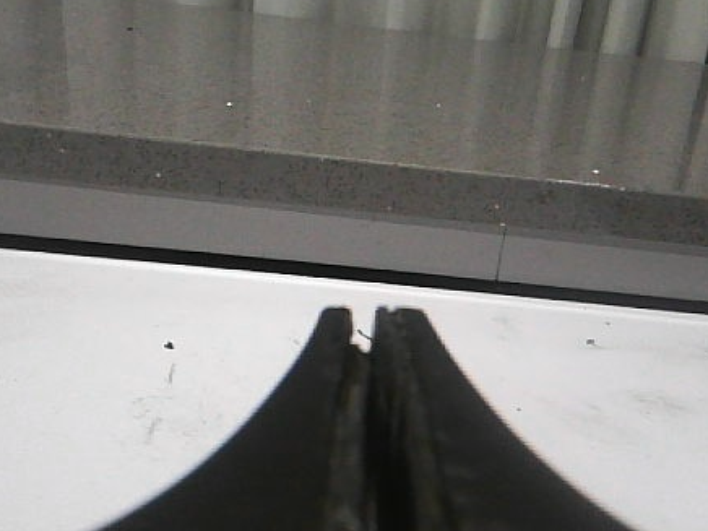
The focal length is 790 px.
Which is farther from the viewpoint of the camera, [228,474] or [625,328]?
[625,328]

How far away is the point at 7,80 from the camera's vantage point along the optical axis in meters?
0.66

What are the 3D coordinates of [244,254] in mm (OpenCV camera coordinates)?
(-82, -9, 603)

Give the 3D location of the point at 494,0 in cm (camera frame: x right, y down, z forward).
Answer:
(19.9, -37.5, 109.6)

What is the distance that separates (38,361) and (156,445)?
0.10m

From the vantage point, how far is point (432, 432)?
0.09 m

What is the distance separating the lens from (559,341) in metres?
0.55

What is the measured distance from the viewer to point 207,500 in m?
0.07

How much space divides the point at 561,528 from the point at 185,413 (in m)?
0.39

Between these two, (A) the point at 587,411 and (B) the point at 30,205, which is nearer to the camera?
(A) the point at 587,411

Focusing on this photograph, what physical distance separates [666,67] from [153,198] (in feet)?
2.59

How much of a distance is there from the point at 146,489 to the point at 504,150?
14.48 inches

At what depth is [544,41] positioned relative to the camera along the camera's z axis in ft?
3.72

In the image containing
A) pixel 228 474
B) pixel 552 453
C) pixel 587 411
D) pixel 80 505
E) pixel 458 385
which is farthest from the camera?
pixel 587 411

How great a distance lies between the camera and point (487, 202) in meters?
0.57

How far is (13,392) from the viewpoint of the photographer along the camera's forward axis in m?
0.44

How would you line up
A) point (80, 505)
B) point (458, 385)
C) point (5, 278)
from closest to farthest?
1. point (458, 385)
2. point (80, 505)
3. point (5, 278)

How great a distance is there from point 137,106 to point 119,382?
25.5cm

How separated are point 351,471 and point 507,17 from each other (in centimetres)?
111.5

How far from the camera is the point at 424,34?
1.10 meters

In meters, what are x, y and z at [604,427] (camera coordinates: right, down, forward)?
(0.143, 0.092, 0.464)

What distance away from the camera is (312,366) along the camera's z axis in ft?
0.34

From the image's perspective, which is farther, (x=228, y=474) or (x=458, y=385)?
(x=458, y=385)
